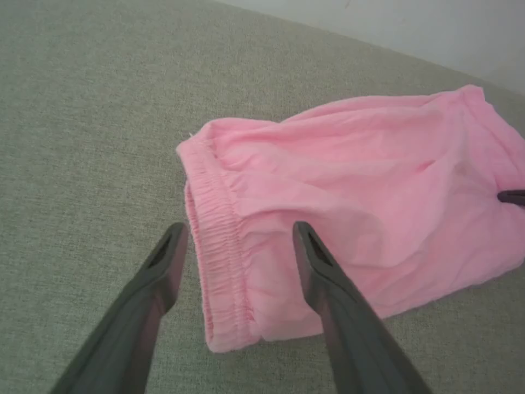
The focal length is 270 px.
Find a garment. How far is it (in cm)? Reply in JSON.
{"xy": [388, 168], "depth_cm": 19.3}
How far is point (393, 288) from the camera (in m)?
0.168
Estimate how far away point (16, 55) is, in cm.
22.4
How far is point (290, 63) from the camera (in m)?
0.285
